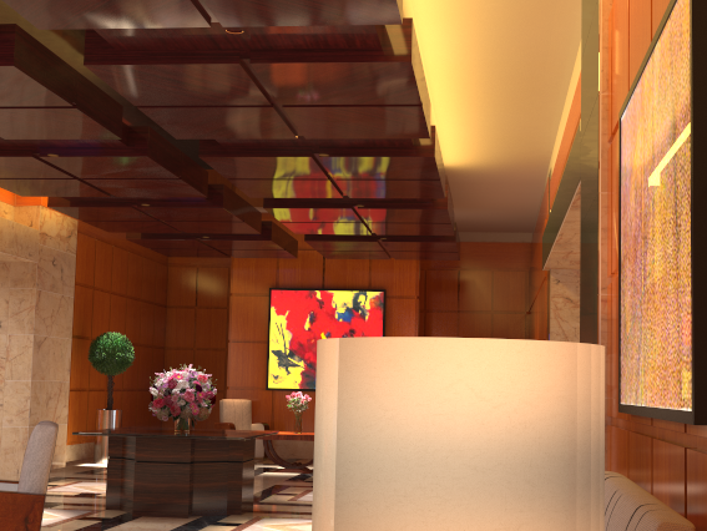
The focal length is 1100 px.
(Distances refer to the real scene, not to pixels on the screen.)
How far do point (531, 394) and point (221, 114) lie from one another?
7590 mm

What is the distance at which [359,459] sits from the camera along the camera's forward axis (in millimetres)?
1164

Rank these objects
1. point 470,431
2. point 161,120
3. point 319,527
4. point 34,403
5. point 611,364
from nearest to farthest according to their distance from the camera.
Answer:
point 470,431 < point 319,527 < point 611,364 < point 161,120 < point 34,403

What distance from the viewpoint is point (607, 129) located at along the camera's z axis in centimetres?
652

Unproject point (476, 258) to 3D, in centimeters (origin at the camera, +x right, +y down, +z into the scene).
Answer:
(232, -13, 2073)

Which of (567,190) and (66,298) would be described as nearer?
(567,190)

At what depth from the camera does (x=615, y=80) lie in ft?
20.2

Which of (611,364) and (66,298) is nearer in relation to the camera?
(611,364)

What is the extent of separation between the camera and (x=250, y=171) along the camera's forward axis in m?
10.8

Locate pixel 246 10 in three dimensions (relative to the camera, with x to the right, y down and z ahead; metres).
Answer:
(-0.59, -1.41, 6.15)

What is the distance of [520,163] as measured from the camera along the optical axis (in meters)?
14.5

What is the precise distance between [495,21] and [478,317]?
1208cm

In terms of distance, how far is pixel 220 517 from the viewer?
10052 millimetres

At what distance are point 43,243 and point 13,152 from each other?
4470 mm

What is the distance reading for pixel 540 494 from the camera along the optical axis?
1130 mm

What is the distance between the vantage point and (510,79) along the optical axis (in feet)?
34.6

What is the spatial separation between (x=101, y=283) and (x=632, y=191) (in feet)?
45.9

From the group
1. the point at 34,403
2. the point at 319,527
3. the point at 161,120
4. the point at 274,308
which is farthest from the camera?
the point at 274,308

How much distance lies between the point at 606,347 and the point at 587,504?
211 inches

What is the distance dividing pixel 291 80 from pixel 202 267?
14.1 meters

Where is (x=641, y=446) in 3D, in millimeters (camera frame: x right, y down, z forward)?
(1269, 799, 4851)

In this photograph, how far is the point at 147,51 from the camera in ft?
23.8
